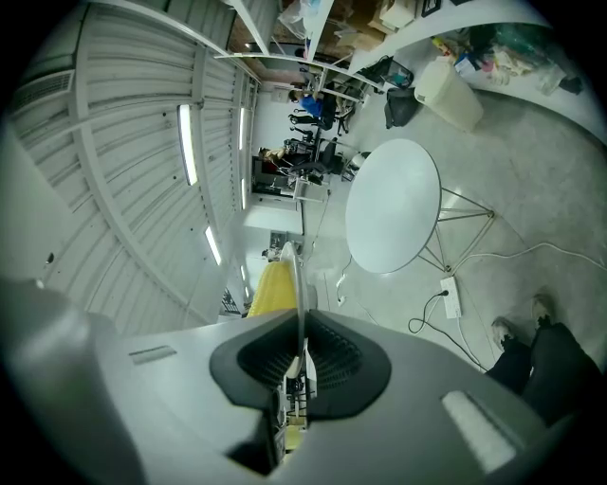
For this image, determine the depth of the point at (190, 237). Measure in meters. Digits only.
Answer: 2.37
For this image, is the point at (388, 291) less than 0.5 meters away from the camera?
Answer: No
How far is the table @ (394, 204) from me, looking through this camera (meters)? Digits only.
Answer: 0.40
